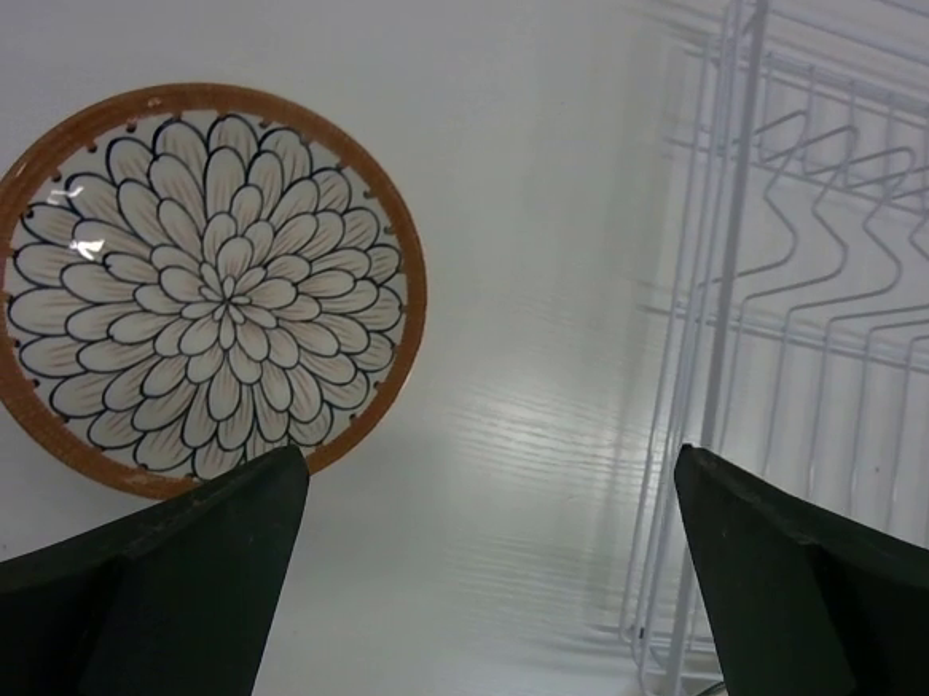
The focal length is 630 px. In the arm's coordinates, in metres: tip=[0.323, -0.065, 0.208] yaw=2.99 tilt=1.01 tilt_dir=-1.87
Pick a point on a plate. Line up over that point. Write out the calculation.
Plate: at (214, 263)
Going straight down, the gripper lands at: (417, 459)
Offset right in the picture ≈ -0.108 m
Offset up in the picture ≈ 0.102 m
Picture right, in the arm's axes = (cos(yaw), sin(yaw)) = (cos(2.99), sin(2.99)) = (-0.989, 0.151)
Picture up, in the arm's axes = (-sin(yaw), cos(yaw)) = (-0.151, -0.989)
Move = offset right × picture right + offset up × picture up = -0.108 × (-0.989, 0.151) + 0.102 × (-0.151, -0.989) = (0.091, -0.117) m
Goal = tip + move = (0.323, -0.065) + (0.091, -0.117) = (0.414, -0.182) m
Distance to move = √(0.091² + (-0.117)²) = 0.148 m
Already lined up (within 0.02 m)? 0.148 ≥ 0.02, so no
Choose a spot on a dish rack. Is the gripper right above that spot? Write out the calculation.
Dish rack: at (840, 357)
Going straight down, the gripper lands at: (417, 459)
Offset right in the picture ≈ 0.272 m
Offset up in the picture ≈ 0.065 m
Picture right, in the arm's axes = (cos(yaw), sin(yaw)) = (cos(2.99), sin(2.99)) = (-0.989, 0.151)
Picture up, in the arm's axes = (-sin(yaw), cos(yaw)) = (-0.151, -0.989)
Move = offset right × picture right + offset up × picture up = 0.272 × (-0.989, 0.151) + 0.065 × (-0.151, -0.989) = (-0.279, -0.023) m
Goal = tip + move = (0.323, -0.065) + (-0.279, -0.023) = (0.044, -0.088) m
Distance to move = √((-0.279)² + (-0.023)²) = 0.280 m
Lined up (within 0.02 m)? 0.280 ≥ 0.02, so no
